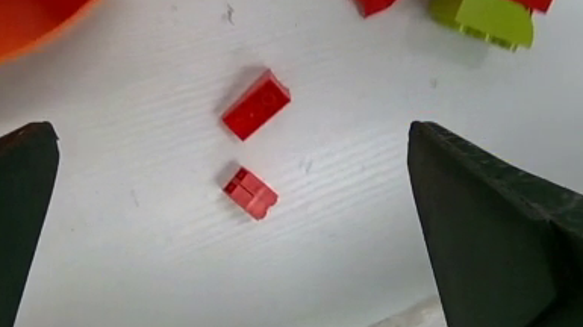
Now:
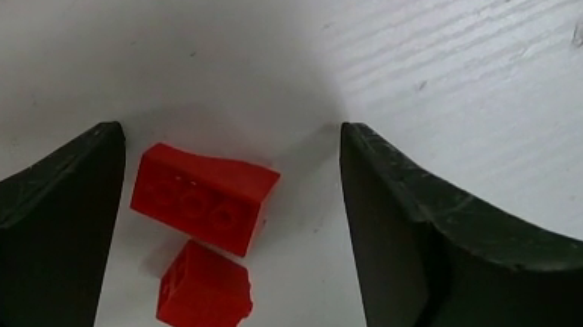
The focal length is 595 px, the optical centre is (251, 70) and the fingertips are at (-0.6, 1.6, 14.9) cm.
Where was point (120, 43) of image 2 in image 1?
[228, 52]
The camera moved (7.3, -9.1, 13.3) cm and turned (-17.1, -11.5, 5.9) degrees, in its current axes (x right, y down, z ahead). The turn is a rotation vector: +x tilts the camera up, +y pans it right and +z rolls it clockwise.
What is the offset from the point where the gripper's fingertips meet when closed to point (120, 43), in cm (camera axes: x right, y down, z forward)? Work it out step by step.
Same point in image 1: (228, 52)
Lens distortion: small
Corrected for the turn = (228, 52) rotated by (17.1, 11.5, -5.9) degrees = (340, -138)
Parallax in x = 340 − 120 = 220 px
Pixels from centre = 340 − 251 = 89 px
Depth = (focal length × move right − pixels from centre × move ahead) / parallax = (595 × 7.3 − 89 × 13.3) / 220 = (4343.5 − 1183.7) / 220 = 3159.8 / 220 = 14.4 cm
Right of the camera = (x − centre x) × depth / focal length = (120 − 251) × 14.4 / 595 = -3.2 cm
Down from the camera = (y − centre y) × depth / focal length = (43 − 70) × 14.4 / 595 = -0.7 cm
From the fingertips = (right, down, depth) − fingertips = (-3.2, -0.7, 14.4) − (-0.6, 1.6, 14.9) = (-2.6, -2.3, -0.5) cm
Between the fingers? no
